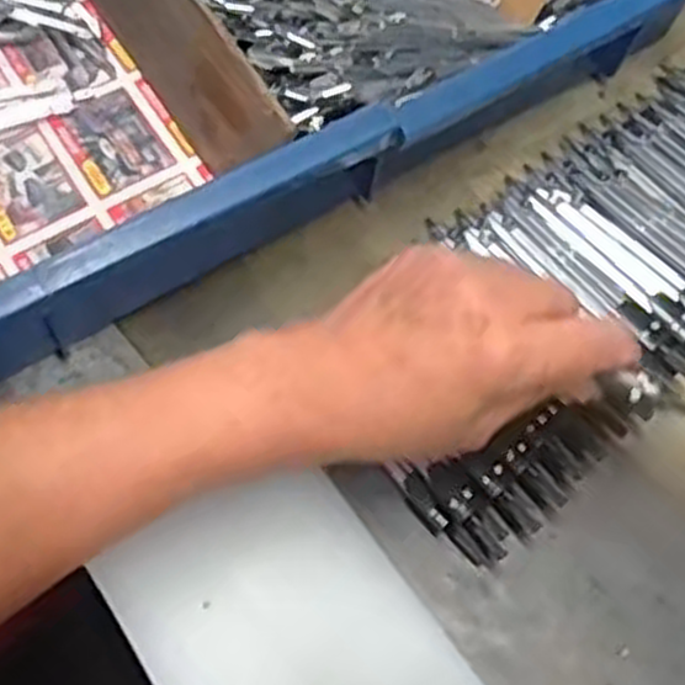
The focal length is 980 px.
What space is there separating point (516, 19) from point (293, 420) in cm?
22.0

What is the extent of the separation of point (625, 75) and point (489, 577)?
0.869 ft

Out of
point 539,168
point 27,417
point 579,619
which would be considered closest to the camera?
point 27,417

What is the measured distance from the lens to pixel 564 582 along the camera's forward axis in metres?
0.387

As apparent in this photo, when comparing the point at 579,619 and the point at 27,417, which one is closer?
the point at 27,417

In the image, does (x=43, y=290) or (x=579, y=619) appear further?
(x=579, y=619)

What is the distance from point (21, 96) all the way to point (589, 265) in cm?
27.4

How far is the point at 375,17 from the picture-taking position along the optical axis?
39.4cm

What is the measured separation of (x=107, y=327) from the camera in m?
0.414

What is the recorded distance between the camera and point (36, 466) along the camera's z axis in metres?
0.308

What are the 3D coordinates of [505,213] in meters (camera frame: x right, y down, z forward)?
(0.074, -0.060, 0.444)

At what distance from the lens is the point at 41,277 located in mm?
340

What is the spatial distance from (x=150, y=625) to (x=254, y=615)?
1.45 inches

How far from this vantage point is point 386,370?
322mm

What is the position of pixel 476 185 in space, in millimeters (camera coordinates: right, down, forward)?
(63, -75, 459)

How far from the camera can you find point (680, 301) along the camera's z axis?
0.421 meters

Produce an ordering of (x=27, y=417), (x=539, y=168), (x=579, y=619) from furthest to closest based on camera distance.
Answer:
(x=539, y=168), (x=579, y=619), (x=27, y=417)

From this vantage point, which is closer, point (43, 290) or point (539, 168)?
point (43, 290)

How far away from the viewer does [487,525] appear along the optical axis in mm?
380

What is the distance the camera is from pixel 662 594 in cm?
38.9

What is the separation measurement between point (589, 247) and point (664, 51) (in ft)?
0.453

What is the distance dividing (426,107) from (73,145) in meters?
0.171

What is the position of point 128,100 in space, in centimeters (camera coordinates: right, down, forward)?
(-10.3, -11.7, 46.1)
